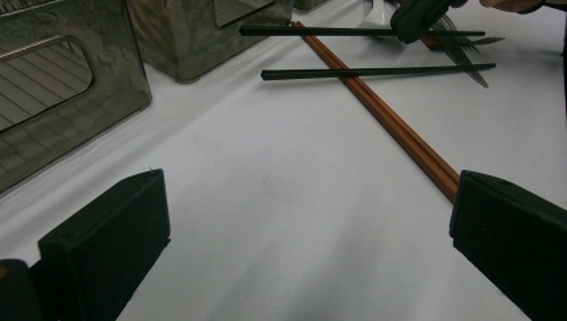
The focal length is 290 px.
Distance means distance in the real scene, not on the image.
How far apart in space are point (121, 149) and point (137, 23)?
0.312 feet

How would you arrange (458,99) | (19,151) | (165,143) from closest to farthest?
(19,151) < (165,143) < (458,99)

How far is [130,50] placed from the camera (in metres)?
0.167

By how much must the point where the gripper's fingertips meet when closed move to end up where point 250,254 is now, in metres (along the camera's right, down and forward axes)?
(-0.026, 0.039, 0.029)

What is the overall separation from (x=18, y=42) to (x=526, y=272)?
0.614 feet

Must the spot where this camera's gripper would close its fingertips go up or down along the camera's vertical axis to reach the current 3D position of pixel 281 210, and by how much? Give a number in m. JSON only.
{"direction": "down", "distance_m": 0.020}

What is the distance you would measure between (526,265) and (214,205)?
0.131m

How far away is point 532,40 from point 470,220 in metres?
0.398

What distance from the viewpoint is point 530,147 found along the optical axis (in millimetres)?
218

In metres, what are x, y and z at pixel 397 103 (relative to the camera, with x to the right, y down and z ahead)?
(0.093, -0.046, 0.235)

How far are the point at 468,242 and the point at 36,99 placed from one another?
0.251 m

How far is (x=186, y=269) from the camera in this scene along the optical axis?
0.440 feet

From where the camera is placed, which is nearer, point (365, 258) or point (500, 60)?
point (365, 258)

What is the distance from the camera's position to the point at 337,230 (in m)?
0.156

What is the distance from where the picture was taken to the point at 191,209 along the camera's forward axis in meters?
0.154

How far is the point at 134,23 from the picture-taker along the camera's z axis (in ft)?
0.675

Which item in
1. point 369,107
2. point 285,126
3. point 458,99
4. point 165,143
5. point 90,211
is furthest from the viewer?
point 458,99

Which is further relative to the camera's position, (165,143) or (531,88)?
(531,88)

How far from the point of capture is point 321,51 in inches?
10.47

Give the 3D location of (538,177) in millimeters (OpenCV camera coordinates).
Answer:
(176, 12, 199)

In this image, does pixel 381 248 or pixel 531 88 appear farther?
pixel 531 88

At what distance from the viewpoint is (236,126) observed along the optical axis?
0.648 feet

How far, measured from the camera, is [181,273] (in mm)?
133

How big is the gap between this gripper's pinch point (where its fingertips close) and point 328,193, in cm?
6.1

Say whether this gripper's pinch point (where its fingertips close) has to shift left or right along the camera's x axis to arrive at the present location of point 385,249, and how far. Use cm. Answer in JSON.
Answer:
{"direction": "right", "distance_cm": 4.4}

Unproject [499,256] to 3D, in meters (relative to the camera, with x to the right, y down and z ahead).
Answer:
(0.050, 0.022, 0.066)
